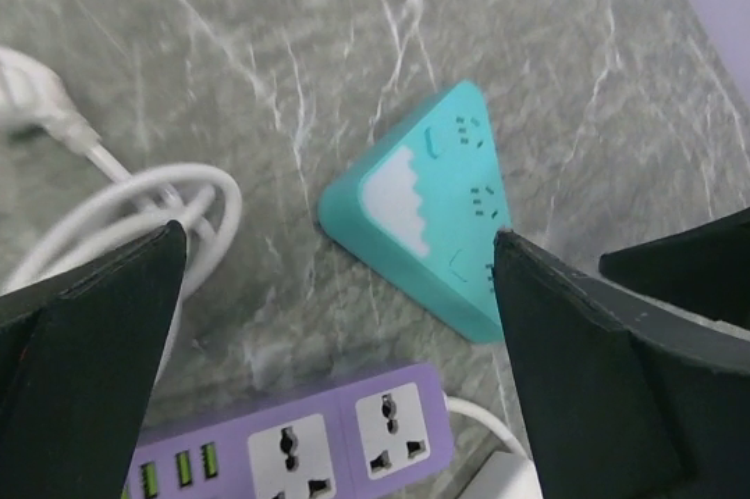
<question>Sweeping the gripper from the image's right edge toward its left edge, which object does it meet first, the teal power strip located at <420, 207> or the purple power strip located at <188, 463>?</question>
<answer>the teal power strip</answer>
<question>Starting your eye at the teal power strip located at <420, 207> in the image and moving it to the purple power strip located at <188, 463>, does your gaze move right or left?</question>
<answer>left</answer>
